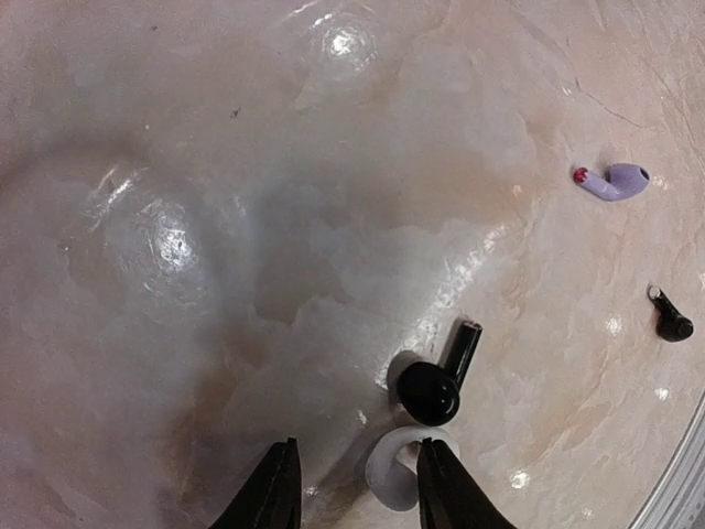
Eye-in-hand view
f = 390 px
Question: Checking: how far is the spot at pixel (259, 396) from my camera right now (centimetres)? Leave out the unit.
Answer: 9.5

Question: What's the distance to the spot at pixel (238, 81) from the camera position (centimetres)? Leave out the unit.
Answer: 9.1

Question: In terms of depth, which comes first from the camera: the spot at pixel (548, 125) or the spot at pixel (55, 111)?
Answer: spot at pixel (55, 111)

